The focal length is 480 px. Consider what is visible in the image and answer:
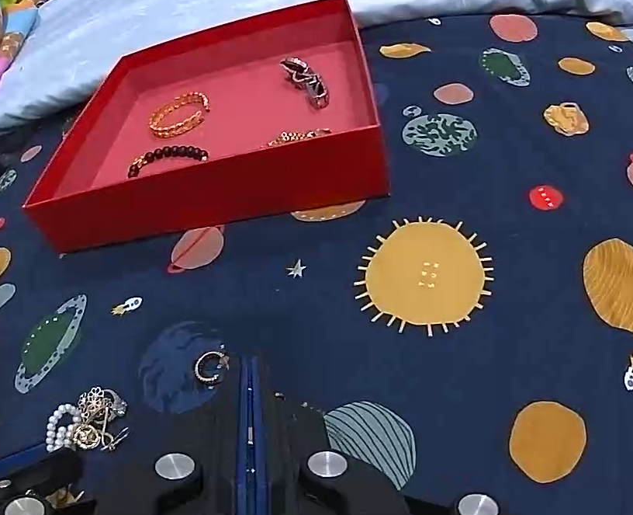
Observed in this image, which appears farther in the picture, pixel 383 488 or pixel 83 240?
pixel 83 240

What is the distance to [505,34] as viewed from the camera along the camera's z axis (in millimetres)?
392

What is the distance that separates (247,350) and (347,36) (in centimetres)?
33.8

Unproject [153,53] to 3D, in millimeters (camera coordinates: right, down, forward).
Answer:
(-163, -212, 443)

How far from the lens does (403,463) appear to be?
0.603 ft

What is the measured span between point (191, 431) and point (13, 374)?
9.38 inches

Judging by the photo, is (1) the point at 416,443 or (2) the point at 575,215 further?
(2) the point at 575,215

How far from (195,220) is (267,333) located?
0.099 metres

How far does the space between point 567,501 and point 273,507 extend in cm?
14.6

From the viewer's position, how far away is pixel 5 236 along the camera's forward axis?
36.5 centimetres

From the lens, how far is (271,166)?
0.266 m

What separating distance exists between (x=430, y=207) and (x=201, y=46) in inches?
12.08

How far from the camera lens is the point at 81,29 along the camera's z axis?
0.604 m

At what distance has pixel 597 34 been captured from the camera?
380 millimetres

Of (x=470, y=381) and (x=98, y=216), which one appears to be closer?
(x=470, y=381)

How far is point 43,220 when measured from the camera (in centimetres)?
29.3

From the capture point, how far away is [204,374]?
0.233 m

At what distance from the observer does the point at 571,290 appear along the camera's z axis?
0.216 metres

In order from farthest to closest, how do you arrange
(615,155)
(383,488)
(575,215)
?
(615,155), (575,215), (383,488)

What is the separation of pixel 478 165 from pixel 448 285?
9.4cm

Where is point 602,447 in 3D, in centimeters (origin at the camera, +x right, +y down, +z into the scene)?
(12.2, 7.8, 16.4)

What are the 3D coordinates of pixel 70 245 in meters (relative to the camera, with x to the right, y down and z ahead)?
(-0.177, -0.008, 0.315)

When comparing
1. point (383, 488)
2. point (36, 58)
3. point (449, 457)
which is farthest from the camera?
point (36, 58)
